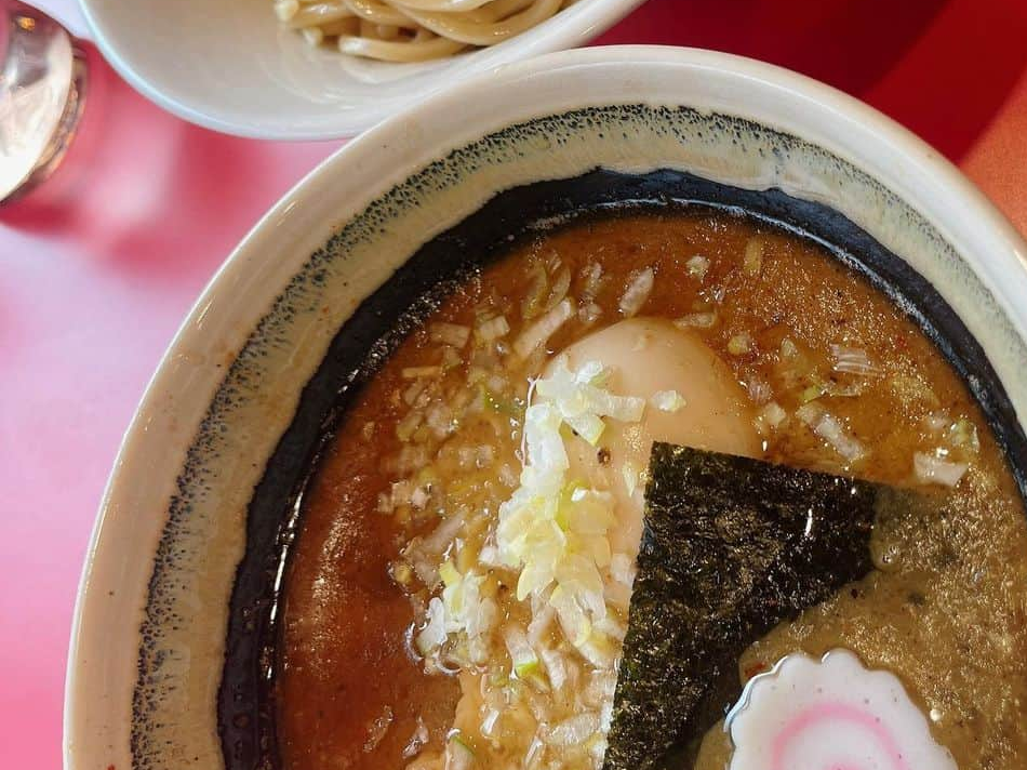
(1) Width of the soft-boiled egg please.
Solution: 0.042 m
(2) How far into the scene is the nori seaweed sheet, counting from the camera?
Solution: 0.268 m
